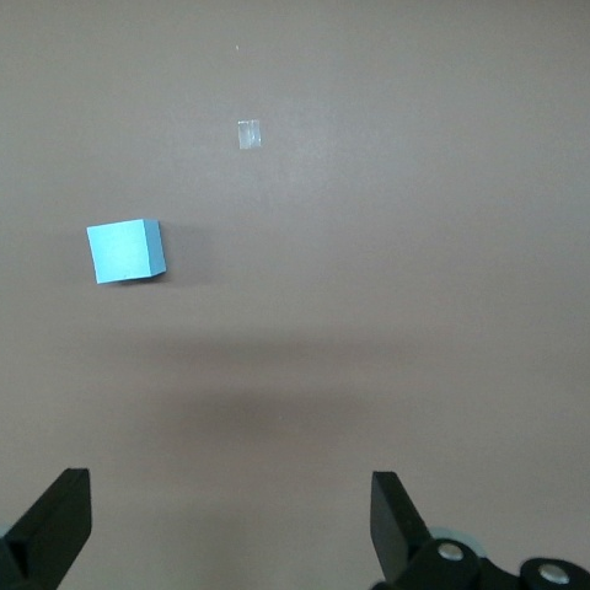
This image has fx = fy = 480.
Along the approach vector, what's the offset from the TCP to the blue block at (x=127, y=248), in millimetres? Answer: ~343 mm
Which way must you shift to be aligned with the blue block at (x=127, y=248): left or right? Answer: left
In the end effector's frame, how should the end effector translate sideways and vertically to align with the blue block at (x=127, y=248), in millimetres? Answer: left: 133 mm, up: 86 mm
